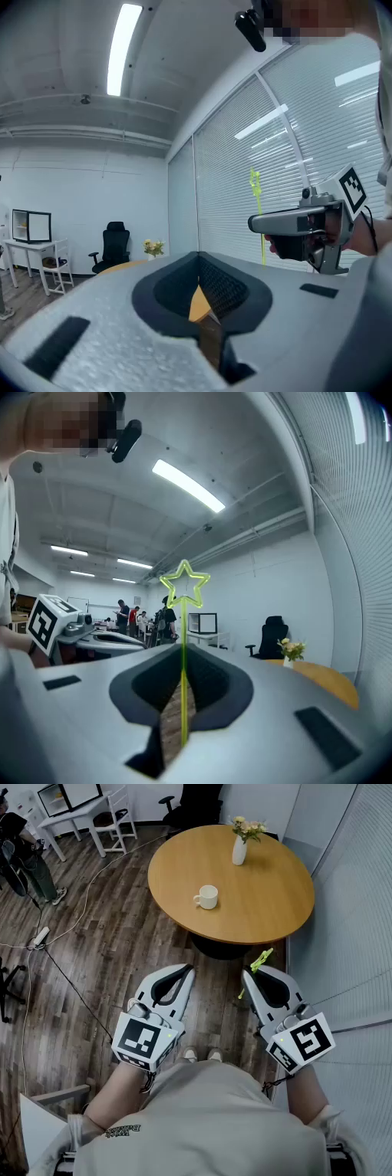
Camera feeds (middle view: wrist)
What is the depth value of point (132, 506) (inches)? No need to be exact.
91 inches
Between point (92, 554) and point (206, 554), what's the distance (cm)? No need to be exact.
456 centimetres
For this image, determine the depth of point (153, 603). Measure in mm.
5949 millimetres
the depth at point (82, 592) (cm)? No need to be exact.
460 centimetres
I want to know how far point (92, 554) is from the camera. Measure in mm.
3549 millimetres
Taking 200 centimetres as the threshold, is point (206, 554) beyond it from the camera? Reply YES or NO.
YES
